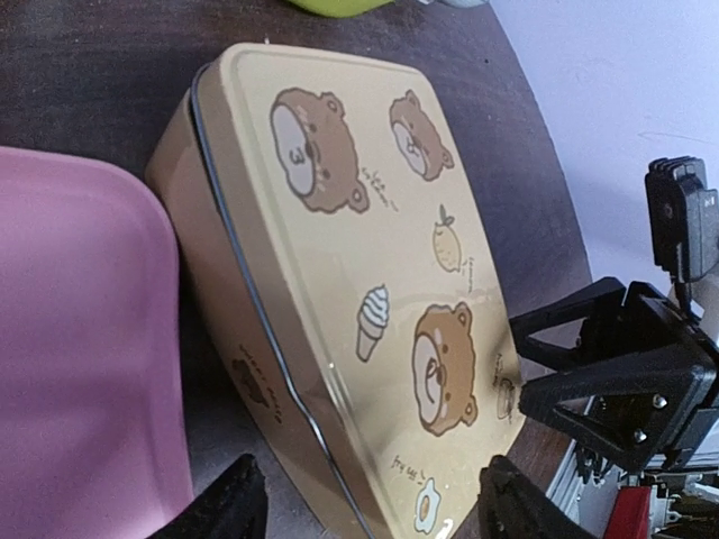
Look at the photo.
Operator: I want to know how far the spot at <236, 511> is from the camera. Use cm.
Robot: 7.2 centimetres
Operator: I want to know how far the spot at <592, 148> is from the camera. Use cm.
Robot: 55.1 centimetres
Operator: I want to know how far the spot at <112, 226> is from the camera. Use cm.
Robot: 11.1 centimetres
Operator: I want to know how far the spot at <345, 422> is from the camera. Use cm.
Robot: 9.8 centimetres
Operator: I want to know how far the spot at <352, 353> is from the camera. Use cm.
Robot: 10.3 centimetres
